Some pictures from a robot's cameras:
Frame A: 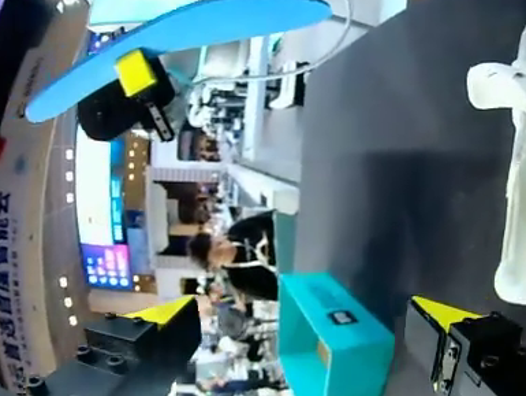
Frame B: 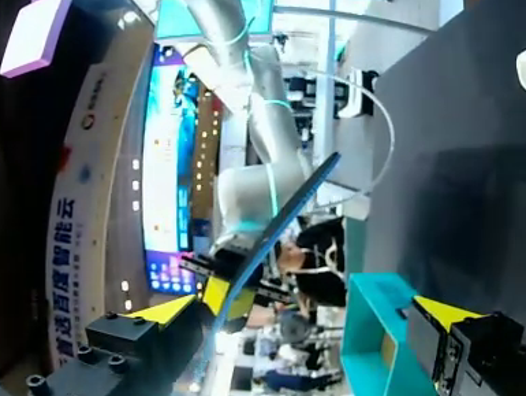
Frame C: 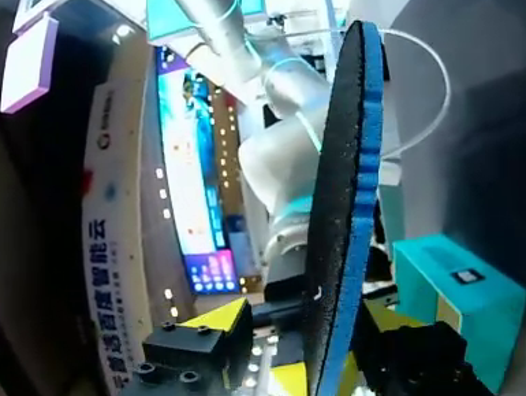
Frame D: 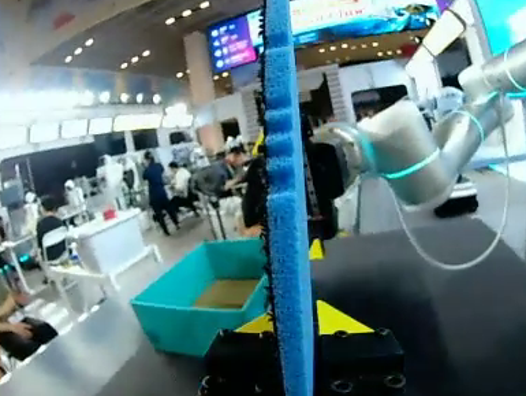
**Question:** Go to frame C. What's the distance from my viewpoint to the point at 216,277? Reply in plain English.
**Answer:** Looks like 6831 millimeters.

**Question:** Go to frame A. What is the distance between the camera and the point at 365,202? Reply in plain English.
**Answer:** Looks like 609 millimeters.

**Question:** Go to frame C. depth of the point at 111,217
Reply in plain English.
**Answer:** I'd say 4946 millimeters.

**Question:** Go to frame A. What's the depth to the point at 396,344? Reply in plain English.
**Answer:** Approximately 459 millimeters.

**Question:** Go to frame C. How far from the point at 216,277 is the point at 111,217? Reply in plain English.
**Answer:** My estimate is 2990 millimeters.

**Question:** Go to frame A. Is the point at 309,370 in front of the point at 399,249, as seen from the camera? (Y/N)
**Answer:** N.

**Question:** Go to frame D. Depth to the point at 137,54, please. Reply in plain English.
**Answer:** Its depth is about 6493 millimeters.

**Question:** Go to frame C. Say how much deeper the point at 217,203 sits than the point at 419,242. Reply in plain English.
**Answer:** Estimated 5806 millimeters.

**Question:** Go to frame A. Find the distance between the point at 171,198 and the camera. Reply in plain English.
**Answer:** Roughly 6512 millimeters from the viewpoint.

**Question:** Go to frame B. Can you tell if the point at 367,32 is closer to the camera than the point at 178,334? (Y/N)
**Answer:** N.

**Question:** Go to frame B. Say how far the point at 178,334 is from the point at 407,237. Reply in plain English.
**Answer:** It's about 742 millimeters.

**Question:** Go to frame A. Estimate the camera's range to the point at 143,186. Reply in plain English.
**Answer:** It's roughly 6198 millimeters from the lens.

